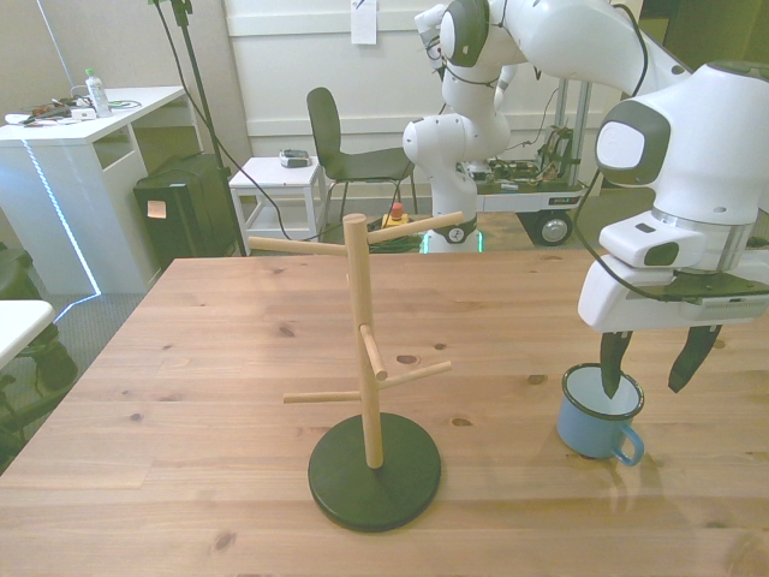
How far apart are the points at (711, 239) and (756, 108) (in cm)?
11.3
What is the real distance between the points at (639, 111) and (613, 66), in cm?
18.1
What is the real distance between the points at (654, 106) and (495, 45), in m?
0.358
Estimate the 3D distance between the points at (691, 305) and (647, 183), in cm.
13.7
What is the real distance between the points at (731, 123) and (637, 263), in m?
0.136
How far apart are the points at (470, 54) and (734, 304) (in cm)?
52.1
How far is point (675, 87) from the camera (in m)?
0.455
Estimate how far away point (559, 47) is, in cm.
60.4
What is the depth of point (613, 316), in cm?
48.6
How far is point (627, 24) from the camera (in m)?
0.585
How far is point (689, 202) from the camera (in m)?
0.437
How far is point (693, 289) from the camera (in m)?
0.487
